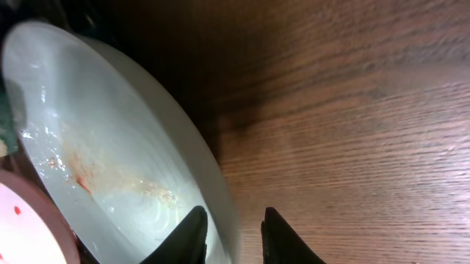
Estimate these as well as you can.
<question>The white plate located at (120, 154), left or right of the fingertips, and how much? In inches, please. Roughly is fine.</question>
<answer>3 inches to the left.</answer>
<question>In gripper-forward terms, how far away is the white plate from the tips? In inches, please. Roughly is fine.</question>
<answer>2 inches.</answer>
